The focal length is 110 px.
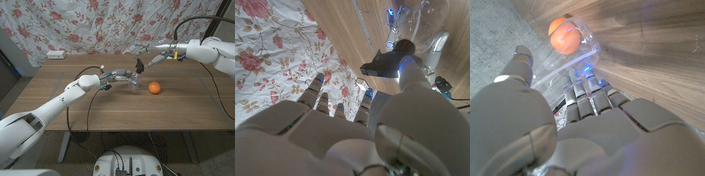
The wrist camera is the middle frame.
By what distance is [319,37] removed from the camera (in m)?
0.57

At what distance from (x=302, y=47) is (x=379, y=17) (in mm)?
352

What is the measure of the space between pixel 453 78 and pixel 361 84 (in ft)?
1.89

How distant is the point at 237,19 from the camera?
343 millimetres

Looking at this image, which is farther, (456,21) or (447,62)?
(447,62)

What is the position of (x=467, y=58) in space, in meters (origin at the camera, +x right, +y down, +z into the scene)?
(0.347, -0.082, 0.336)

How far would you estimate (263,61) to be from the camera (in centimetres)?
41.1

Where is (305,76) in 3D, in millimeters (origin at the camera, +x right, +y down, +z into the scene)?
(-233, -50, 546)

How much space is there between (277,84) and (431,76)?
533 mm

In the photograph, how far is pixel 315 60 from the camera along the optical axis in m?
0.57

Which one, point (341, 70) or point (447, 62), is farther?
point (341, 70)

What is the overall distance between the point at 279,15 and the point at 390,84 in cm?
66.1

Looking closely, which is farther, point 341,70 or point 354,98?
point 354,98

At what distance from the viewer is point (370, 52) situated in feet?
1.79

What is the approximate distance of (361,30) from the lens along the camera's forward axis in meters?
0.44

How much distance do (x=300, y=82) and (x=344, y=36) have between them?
0.959 ft

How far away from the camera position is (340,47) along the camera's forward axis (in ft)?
2.07

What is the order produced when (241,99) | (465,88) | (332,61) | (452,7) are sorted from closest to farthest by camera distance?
1. (452,7)
2. (241,99)
3. (465,88)
4. (332,61)

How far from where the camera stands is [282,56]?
1.480 feet

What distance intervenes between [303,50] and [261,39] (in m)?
0.15

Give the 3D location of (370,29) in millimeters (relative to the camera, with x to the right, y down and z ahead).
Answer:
(67, -202, 418)

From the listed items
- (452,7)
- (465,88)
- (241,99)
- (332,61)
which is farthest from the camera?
(332,61)

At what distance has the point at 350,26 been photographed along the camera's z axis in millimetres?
455
